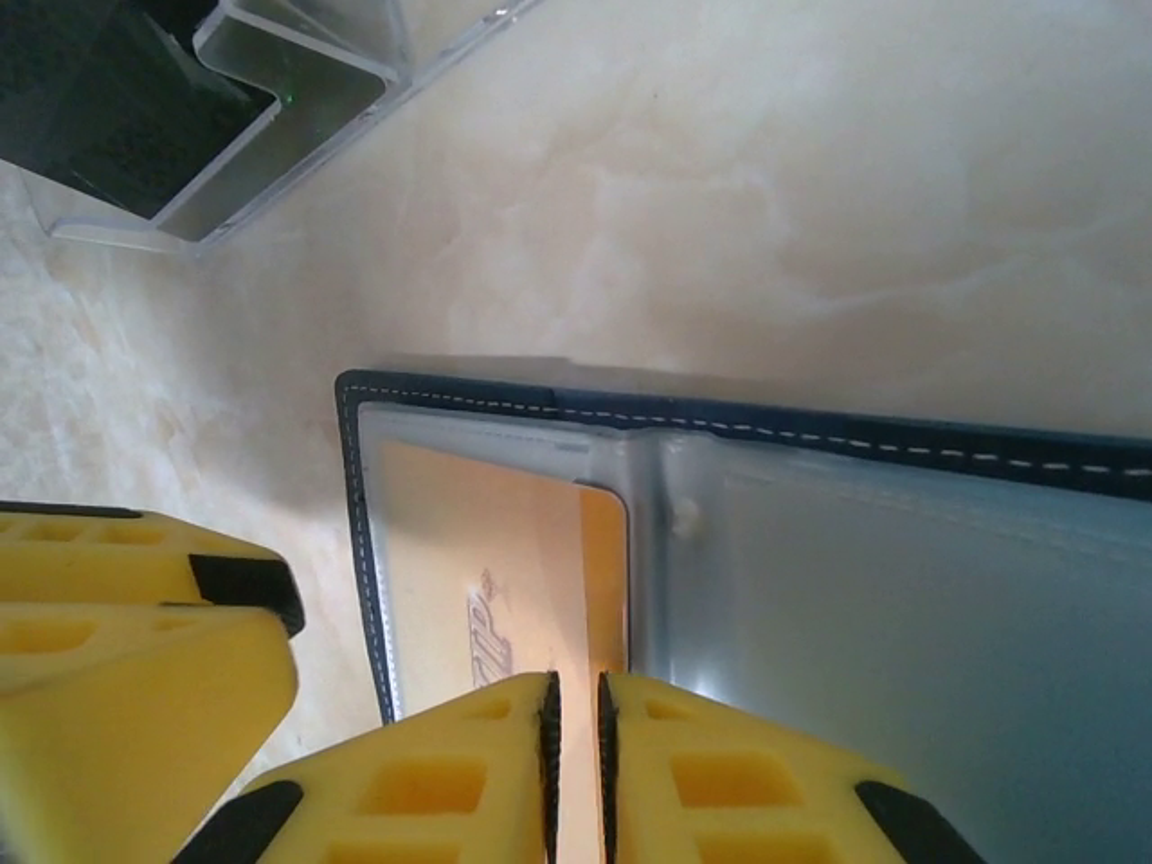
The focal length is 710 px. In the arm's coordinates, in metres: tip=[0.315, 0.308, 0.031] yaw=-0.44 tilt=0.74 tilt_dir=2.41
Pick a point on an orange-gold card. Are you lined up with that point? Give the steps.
Orange-gold card: at (506, 558)
Spot straight below the gripper: (628, 673)
Gap right in the picture ≈ -0.024 m
Gap up in the picture ≈ 0.011 m
Picture right, in the arm's axes = (cos(yaw), sin(yaw)) = (cos(-0.44), sin(-0.44)) = (0.905, -0.426)
Picture up, in the arm's axes = (-sin(yaw), cos(yaw)) = (0.426, 0.905)
Move = gap right × picture right + gap up × picture up = -0.024 × (0.905, -0.426) + 0.011 × (0.426, 0.905) = (-0.017, 0.020) m
New position = tip + move = (0.315, 0.308) + (-0.017, 0.020) = (0.298, 0.328) m
Length of the move = √((-0.017)² + 0.020²) = 0.026 m
Lined up (within 0.02 m)? 0.026 ≥ 0.02, so no
